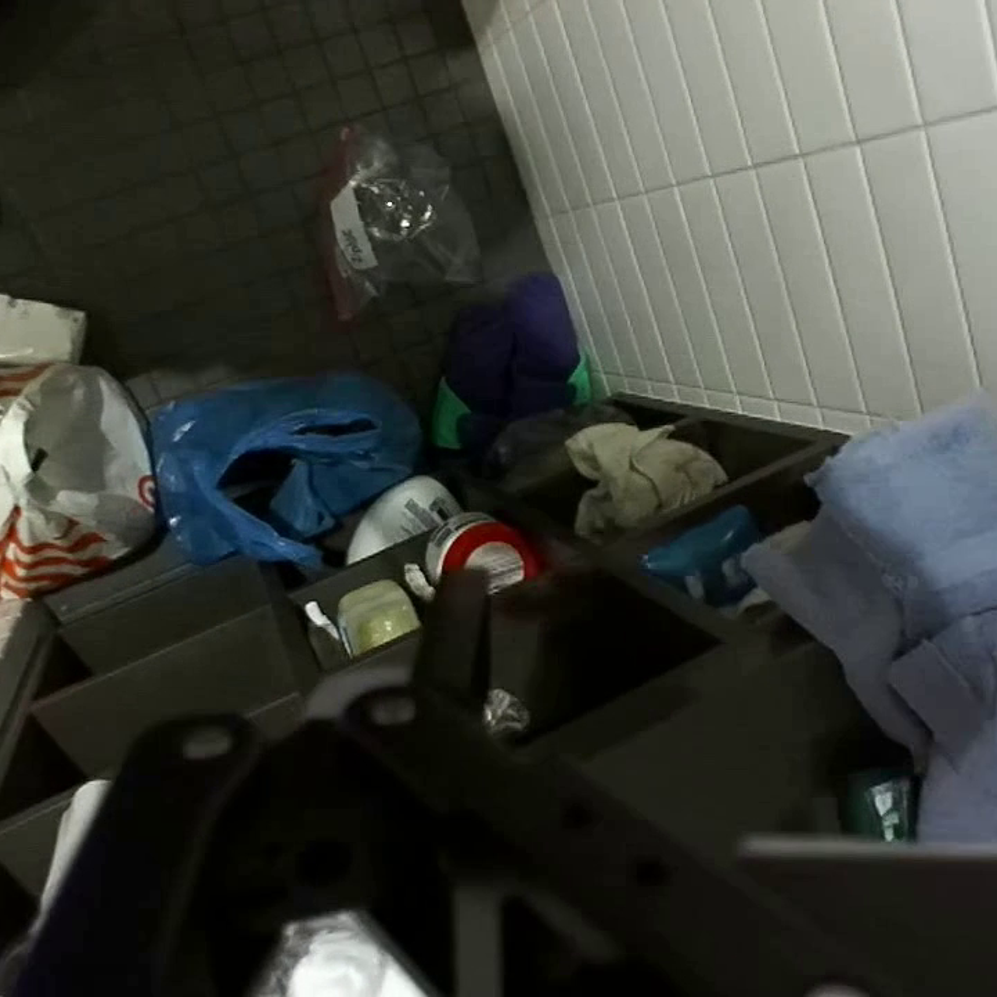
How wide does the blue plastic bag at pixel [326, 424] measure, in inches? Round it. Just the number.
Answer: 12
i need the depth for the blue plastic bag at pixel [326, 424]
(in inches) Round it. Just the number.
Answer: 46
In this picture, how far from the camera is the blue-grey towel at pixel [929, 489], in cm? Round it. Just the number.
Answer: 62
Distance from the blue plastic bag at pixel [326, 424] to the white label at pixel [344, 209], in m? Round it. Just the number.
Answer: 0.30
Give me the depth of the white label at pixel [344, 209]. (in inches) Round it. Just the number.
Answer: 50
